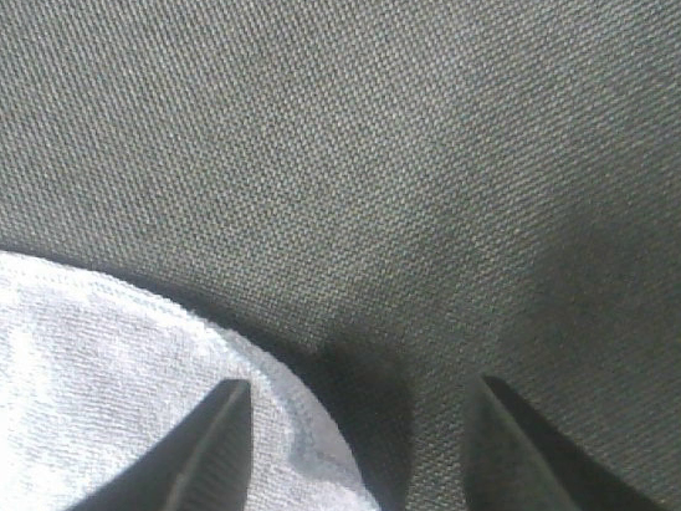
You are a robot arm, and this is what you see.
How far is the fingertip position from the towel seen at (83, 395)? In inches, please. Return JSON.
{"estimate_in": 4}
